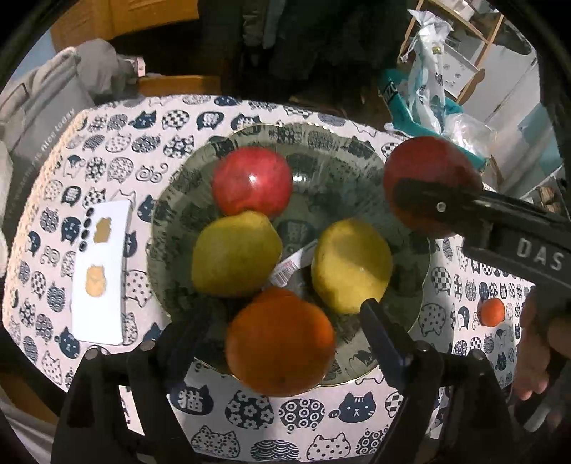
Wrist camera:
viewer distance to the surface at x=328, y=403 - 16 centimetres
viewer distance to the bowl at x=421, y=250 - 18 centimetres
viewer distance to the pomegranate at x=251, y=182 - 16 centimetres
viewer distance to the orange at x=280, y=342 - 10 centimetres
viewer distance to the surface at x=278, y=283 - 20 centimetres
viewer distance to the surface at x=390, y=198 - 13 centimetres
